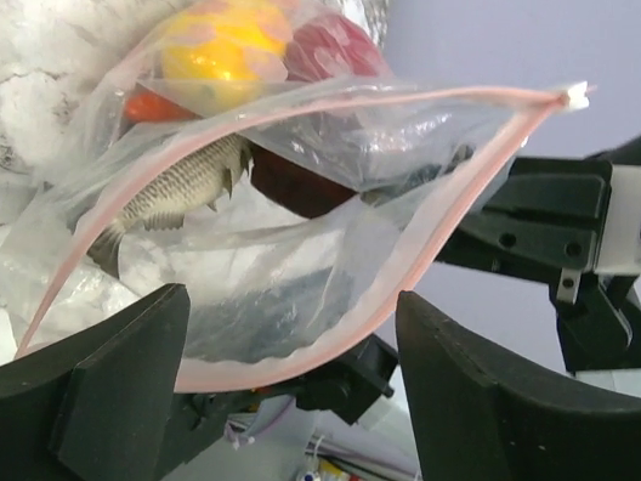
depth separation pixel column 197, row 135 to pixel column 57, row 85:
10.3 centimetres
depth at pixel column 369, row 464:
79.0 centimetres
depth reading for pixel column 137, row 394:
10.3 centimetres
